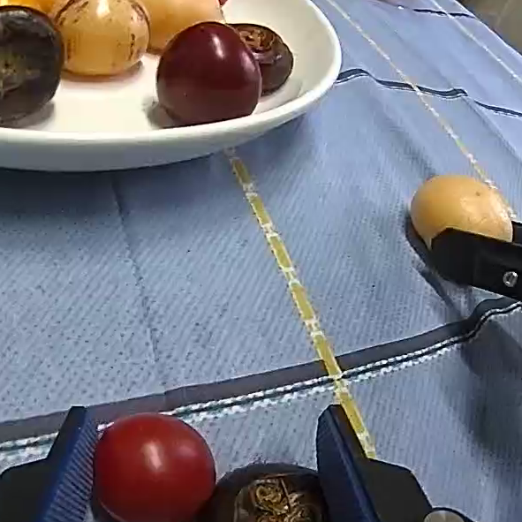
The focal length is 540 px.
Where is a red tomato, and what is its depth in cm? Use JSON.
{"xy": [154, 472], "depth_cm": 10.8}
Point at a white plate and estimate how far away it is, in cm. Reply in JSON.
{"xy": [100, 117], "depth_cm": 19.9}
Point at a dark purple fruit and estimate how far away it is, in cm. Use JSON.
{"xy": [7, 56], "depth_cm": 16.5}
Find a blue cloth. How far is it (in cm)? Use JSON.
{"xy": [159, 296], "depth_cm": 16.4}
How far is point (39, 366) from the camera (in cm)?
14.0
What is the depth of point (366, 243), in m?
0.20
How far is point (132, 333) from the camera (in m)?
0.15
